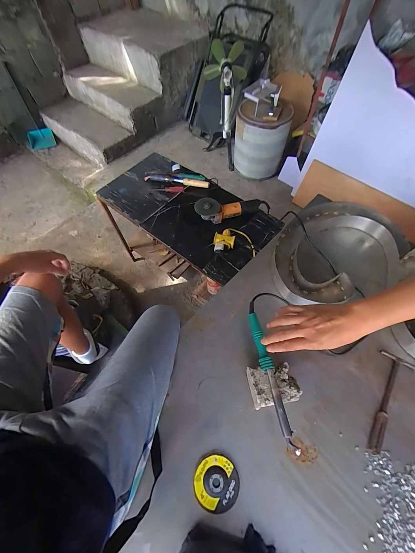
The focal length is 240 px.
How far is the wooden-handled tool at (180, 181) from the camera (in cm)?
115.5
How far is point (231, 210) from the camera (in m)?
0.981
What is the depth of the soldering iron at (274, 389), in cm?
51.1
